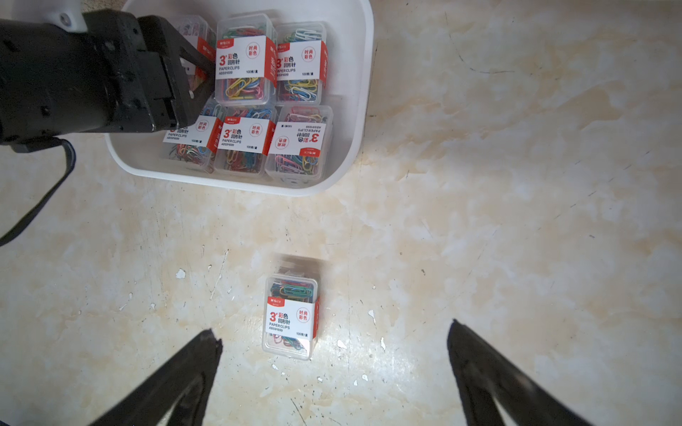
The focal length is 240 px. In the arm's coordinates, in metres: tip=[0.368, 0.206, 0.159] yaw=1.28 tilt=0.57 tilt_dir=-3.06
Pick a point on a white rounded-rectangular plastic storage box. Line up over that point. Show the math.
White rounded-rectangular plastic storage box: at (346, 16)
Going straight down, the gripper lands at: (368, 272)
Error right in the picture: about -0.015 m
Error up in the picture: about 0.211 m
Picture right, in the arm's axes = (cos(yaw), sin(yaw)) = (cos(1.28), sin(1.28)) = (0.287, 0.958)
Picture up, in the arm's axes = (-sin(yaw), cos(yaw)) = (-0.958, 0.287)
Move = error right * picture right + error up * picture up = -0.015 * (0.287, 0.958) + 0.211 * (-0.958, 0.287) = (-0.206, 0.046) m
Goal = tip + move = (0.368, 0.206) + (-0.206, 0.046) = (0.162, 0.252) m
Distance to move = sqrt((-0.206)^2 + 0.046^2) = 0.211 m
Lined up before moving (within 0.02 m)? 0.211 >= 0.02, so no
